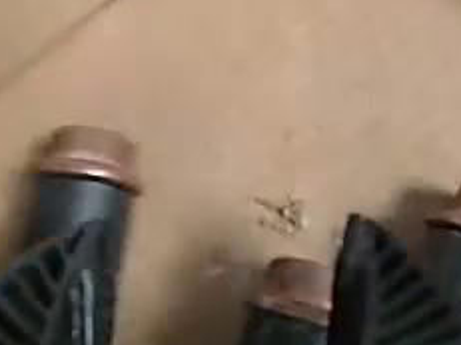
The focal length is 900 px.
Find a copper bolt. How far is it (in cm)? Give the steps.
Location: (80, 152)
Opposite edges: (44, 144), (136, 164)
Size in the image = sqrt((136 - 44)**2 + (164 - 144)**2) = 94 px
Actual size ~ 1.6 cm
Distance from the camera = focal length * actual size / size in the image = 900 * 1.6 / 94 = 15.3 cm
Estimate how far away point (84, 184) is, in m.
0.142
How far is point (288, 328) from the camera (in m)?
0.131
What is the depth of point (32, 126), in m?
0.169
